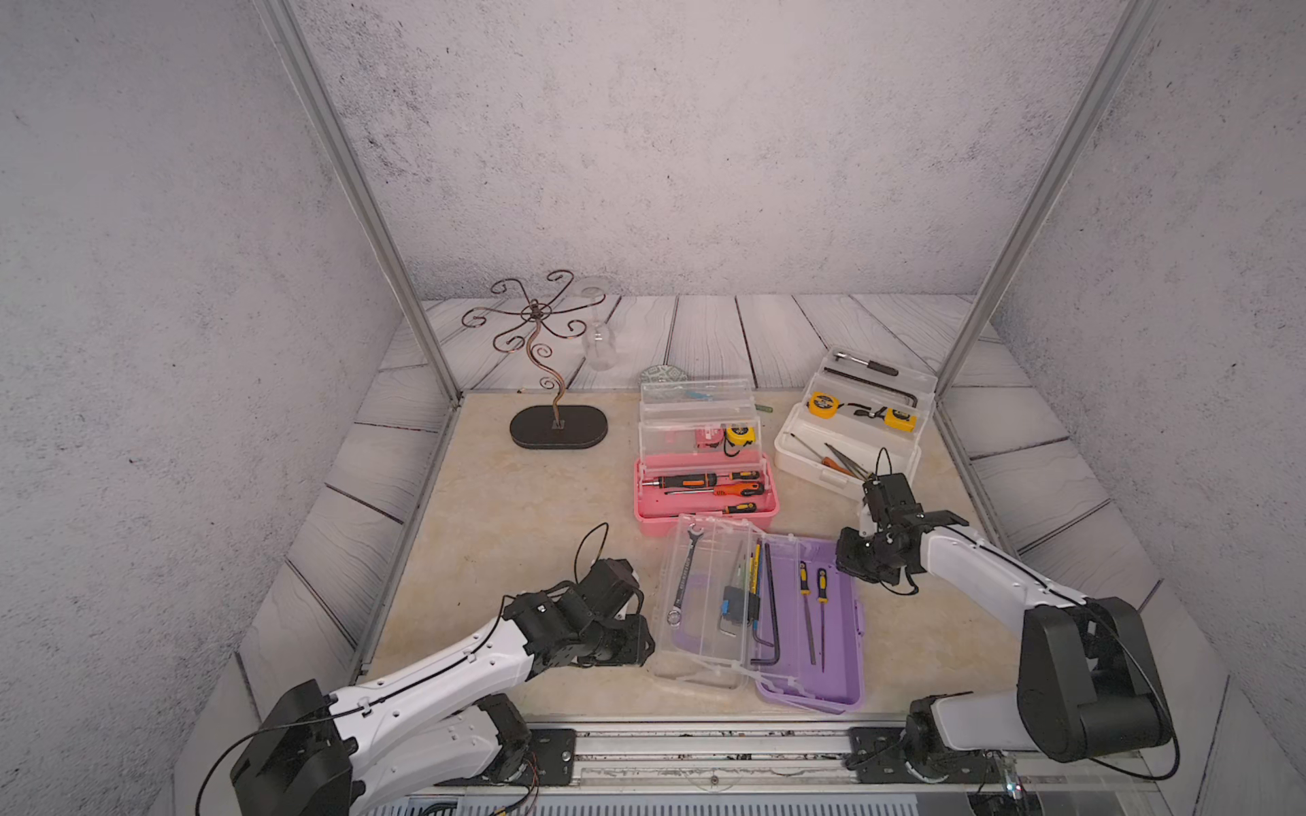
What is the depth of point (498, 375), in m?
1.239
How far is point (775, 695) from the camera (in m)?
0.752
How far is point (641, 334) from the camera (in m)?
1.154
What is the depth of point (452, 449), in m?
1.140
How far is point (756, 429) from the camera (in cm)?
102.0
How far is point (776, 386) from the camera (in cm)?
126.8
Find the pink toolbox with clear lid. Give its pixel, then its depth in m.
(700, 451), 1.029 m
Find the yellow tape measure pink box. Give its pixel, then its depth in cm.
(747, 436), 102.6 cm
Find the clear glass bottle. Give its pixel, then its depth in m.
(599, 343), 1.060 m
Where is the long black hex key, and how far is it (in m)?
(913, 399), 1.059 m
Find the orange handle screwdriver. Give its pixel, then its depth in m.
(726, 489), 1.035 m
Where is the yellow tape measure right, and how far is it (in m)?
(901, 420), 1.049 m
